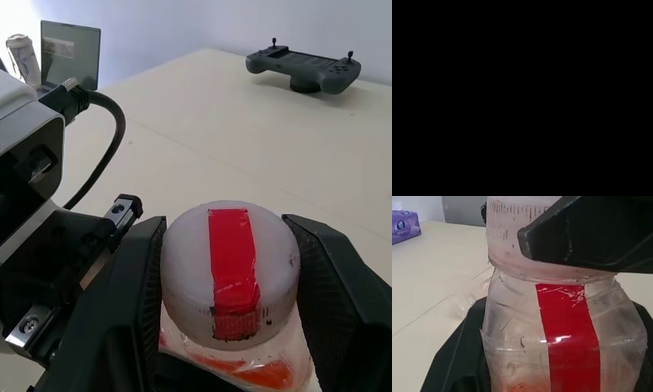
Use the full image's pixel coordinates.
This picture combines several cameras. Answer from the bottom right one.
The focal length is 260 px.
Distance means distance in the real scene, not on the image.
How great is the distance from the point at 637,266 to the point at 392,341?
0.32m

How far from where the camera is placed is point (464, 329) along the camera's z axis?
0.230ft

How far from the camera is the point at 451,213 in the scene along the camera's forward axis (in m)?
0.88

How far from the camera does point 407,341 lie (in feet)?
1.01

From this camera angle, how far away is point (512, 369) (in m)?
0.06

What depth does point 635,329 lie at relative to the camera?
6.0 cm

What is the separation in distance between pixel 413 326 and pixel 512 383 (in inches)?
12.07

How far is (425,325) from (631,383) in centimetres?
31.3

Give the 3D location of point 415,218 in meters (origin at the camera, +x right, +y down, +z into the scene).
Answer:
(-0.282, -0.200, 0.666)

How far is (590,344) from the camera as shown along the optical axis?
56 mm

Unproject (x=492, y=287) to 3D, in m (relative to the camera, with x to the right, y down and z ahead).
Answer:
(-0.008, -0.002, 0.070)

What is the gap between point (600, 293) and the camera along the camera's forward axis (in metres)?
0.06

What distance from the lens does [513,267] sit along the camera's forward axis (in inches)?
2.42

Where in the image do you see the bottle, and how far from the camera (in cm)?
(563,360), 5.8 cm
